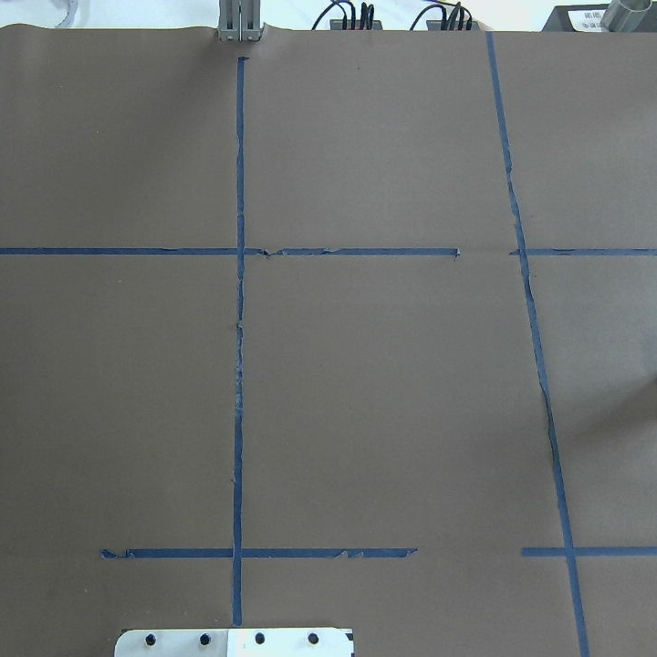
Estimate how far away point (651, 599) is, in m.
0.744
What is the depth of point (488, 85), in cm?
100.4
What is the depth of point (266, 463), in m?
0.796
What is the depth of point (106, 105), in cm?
98.6
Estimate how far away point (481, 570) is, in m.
0.753
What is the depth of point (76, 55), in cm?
102.5
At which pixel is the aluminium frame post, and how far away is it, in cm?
(238, 20), 98.9 cm
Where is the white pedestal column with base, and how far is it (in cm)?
(186, 641), 71.0 cm
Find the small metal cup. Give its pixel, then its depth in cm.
(617, 17), 107.7 cm
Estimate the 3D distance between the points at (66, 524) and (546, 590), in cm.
57.1
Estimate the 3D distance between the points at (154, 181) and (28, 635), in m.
0.614
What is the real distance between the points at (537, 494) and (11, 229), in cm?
78.3
